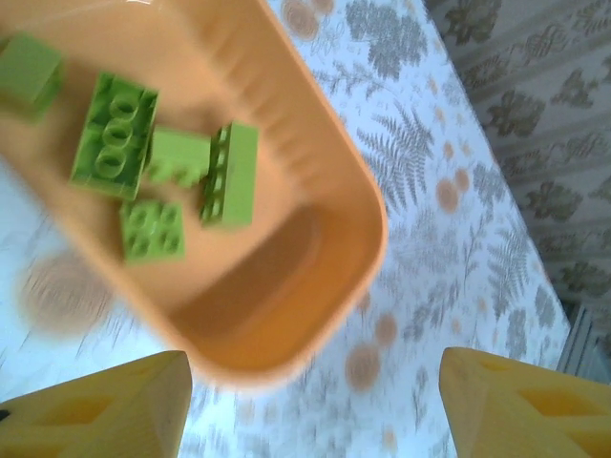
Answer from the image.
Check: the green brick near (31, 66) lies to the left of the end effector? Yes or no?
Yes
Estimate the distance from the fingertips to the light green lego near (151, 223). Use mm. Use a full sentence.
The light green lego near (151, 223) is located 146 millimeters from the end effector's fingertips.
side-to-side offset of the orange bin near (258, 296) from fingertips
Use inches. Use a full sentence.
Laterally, the orange bin near (258, 296) lies away from the gripper tips by 1.5 inches to the left.
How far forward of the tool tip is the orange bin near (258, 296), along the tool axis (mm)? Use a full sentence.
Along the gripper's pointing direction, the orange bin near (258, 296) lies ahead of the fingertips by 142 millimeters.
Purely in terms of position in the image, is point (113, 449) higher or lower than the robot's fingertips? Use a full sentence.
In the image, point (113, 449) appears lower than the robot's fingertips.
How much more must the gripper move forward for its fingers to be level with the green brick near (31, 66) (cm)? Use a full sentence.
Ignoring sideways offset, the green brick near (31, 66) is ahead of the fingertips along the tool axis by 11.9 centimeters.
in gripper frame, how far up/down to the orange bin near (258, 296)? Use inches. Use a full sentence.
For the arm to point straight at the orange bin near (258, 296), its up/down shift in the gripper frame is 3.2 inches down.
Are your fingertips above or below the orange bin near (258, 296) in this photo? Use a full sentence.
In the photo, the fingertips are below the orange bin near (258, 296).
